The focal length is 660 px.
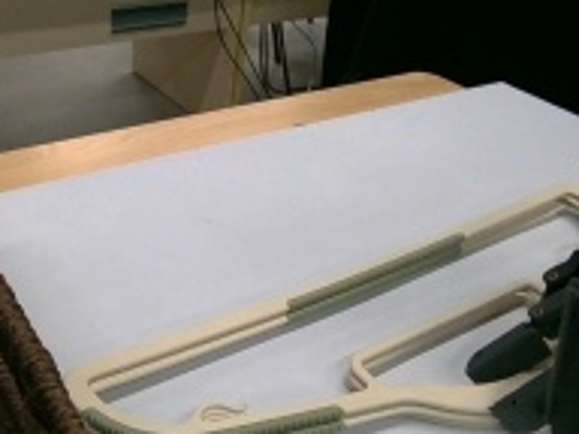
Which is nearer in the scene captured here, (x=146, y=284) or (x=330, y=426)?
(x=330, y=426)

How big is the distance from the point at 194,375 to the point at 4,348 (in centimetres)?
16.5

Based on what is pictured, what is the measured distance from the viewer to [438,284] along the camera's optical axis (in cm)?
43.5

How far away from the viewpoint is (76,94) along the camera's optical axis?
6.660 feet

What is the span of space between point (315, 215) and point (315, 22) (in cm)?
179.9

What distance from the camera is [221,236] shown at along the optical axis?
1.451 feet

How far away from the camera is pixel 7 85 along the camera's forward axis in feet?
6.629

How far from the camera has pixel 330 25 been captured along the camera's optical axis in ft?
5.388

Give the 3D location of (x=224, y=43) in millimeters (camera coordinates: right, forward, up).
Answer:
(-179, 1788, 463)

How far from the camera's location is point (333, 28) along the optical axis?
164.1 cm

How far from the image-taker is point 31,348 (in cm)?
16.6

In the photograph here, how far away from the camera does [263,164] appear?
0.540m

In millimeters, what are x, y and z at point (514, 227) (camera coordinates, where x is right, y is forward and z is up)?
(161, 509, -9)

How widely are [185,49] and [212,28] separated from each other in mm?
224

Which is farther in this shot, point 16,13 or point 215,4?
point 215,4

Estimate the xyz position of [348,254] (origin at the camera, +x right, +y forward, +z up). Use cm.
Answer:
(3.8, 44.8, -2.6)

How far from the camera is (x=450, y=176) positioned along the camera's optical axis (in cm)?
56.4

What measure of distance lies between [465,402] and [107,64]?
215.8cm

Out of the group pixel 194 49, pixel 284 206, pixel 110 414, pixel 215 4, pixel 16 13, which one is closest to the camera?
pixel 110 414

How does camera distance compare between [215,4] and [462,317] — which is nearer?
[462,317]

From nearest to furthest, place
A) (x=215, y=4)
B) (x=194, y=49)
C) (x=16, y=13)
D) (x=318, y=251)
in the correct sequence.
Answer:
(x=318, y=251) < (x=16, y=13) < (x=215, y=4) < (x=194, y=49)

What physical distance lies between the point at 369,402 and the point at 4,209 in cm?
27.5

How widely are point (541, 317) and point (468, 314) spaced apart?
0.055 m
